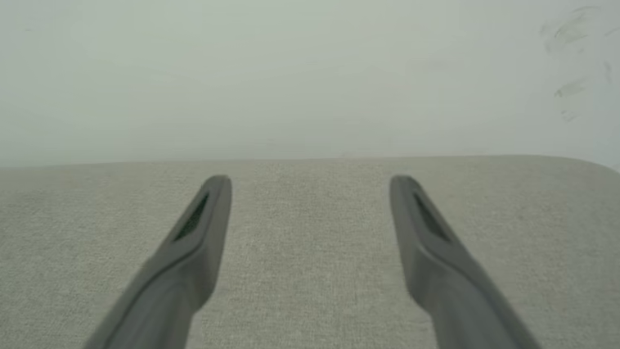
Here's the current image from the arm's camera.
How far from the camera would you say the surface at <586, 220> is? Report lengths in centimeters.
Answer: Approx. 37.7 cm
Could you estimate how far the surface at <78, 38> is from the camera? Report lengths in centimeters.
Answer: Approx. 62.5 cm
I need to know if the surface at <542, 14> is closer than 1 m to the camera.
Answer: Yes
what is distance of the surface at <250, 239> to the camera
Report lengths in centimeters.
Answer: Approx. 36.6 cm
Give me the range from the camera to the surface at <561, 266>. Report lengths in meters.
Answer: Approx. 0.326 m
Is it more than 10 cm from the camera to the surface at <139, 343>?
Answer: No
